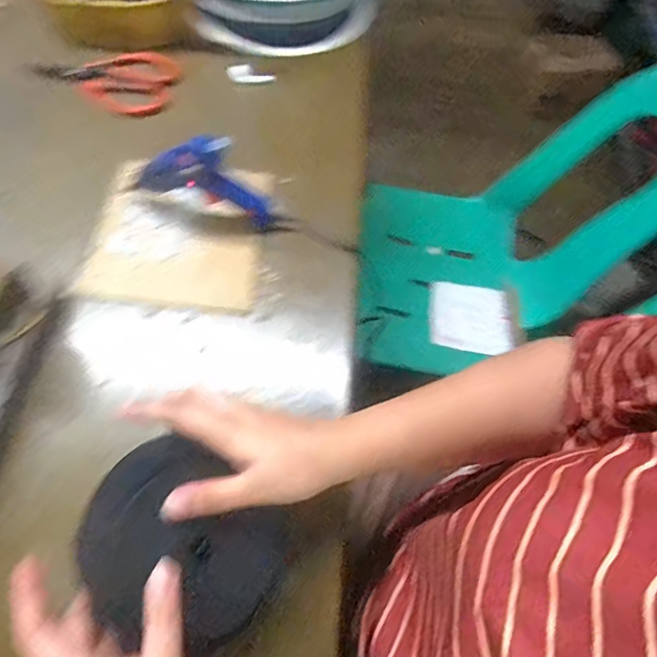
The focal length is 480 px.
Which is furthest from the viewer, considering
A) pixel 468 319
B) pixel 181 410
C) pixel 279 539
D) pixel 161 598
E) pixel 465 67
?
pixel 465 67

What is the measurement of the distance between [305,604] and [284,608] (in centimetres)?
1.5

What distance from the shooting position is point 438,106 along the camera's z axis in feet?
5.03

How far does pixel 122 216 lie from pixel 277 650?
401 millimetres

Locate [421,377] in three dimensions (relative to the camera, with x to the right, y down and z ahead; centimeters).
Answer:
(14.1, 7.5, 73.8)

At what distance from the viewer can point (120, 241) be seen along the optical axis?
47.2 centimetres

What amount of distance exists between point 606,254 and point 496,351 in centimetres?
29.0

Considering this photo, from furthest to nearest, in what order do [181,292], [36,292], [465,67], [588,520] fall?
1. [465,67]
2. [181,292]
3. [36,292]
4. [588,520]

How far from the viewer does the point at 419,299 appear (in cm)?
82.5

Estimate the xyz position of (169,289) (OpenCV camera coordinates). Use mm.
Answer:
(-155, -38, 471)

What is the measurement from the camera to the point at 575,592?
0.19 meters

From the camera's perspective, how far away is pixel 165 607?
278mm

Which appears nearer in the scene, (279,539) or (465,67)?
(279,539)

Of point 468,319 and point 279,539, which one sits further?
point 468,319

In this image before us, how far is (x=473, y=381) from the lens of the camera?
36.4 centimetres

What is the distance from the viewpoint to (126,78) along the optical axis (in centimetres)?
58.1

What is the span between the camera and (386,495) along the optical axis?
0.45 meters

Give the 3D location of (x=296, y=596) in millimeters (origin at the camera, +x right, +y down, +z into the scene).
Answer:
(-23, 191, 345)

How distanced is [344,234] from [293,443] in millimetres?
244

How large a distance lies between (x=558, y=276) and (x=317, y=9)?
23.62 inches

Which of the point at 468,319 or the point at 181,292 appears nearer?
the point at 181,292

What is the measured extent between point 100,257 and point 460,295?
0.57 m

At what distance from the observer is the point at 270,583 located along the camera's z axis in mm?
342
